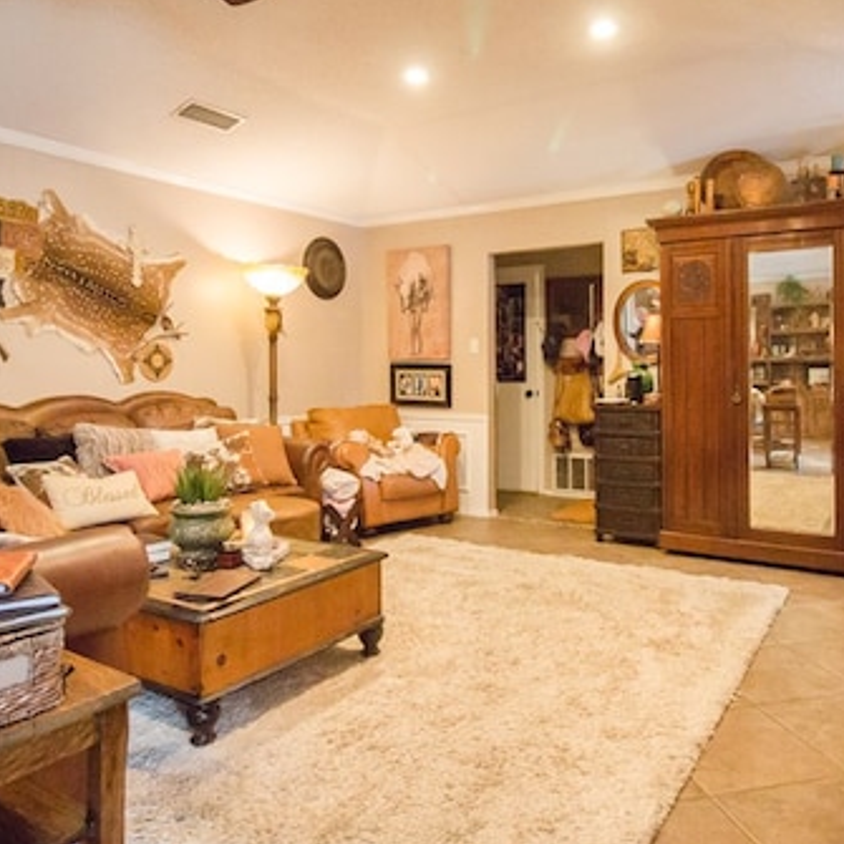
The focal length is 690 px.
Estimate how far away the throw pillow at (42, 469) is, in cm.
335.4
